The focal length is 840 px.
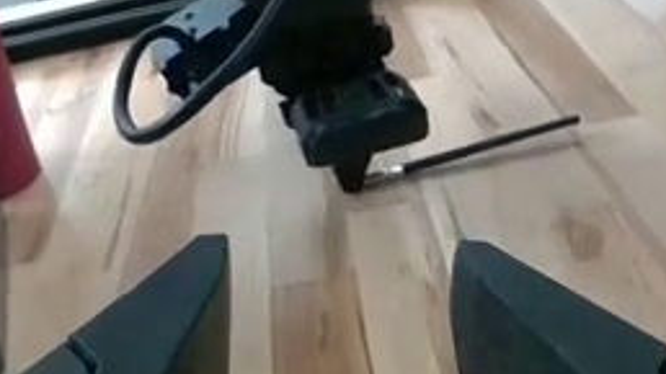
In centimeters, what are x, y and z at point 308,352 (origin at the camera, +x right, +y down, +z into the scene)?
(-1.2, 7.4, 38.0)

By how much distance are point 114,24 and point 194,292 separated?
72.3 centimetres

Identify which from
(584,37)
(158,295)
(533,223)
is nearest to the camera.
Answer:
(158,295)

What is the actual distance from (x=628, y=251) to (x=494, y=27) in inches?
11.07

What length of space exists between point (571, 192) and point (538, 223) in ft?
0.105

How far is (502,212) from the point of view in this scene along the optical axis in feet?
1.454

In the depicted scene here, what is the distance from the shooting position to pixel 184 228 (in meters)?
0.485

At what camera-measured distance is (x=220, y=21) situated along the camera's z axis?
1.297 ft

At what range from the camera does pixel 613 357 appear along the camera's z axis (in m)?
0.076

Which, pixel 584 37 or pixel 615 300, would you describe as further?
pixel 584 37

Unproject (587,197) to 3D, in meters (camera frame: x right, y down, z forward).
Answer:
(0.129, 0.005, 0.441)

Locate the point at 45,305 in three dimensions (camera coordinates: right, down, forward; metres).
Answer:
(-0.156, 0.064, 0.445)

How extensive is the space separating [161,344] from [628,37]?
0.562 m

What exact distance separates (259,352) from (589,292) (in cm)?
15.0

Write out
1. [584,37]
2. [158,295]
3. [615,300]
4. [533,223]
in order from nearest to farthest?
[158,295]
[615,300]
[533,223]
[584,37]

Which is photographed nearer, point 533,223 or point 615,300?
point 615,300

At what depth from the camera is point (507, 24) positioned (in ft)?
2.094

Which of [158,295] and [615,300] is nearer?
[158,295]

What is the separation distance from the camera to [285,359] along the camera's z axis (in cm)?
38.0

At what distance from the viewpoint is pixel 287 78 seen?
0.395m

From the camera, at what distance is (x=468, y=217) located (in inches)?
17.47

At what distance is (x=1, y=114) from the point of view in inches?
20.70

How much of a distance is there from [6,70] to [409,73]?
0.276 m
